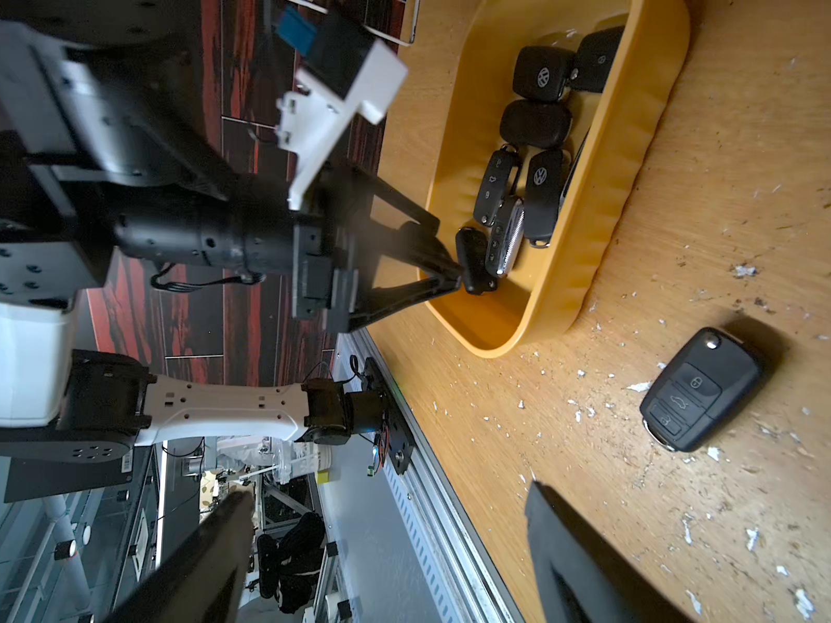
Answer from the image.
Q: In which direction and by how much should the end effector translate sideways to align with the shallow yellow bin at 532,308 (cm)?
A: 9.2 centimeters to the right
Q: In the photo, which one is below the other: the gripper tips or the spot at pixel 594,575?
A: the spot at pixel 594,575
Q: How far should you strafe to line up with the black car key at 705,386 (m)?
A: 0.163 meters to the right
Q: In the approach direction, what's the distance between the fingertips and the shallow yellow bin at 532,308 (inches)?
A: 5.2 inches
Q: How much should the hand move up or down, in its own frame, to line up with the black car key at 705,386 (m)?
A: 0.023 meters down
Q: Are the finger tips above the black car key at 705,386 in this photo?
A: no
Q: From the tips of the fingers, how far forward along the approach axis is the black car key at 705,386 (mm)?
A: 80 millimeters
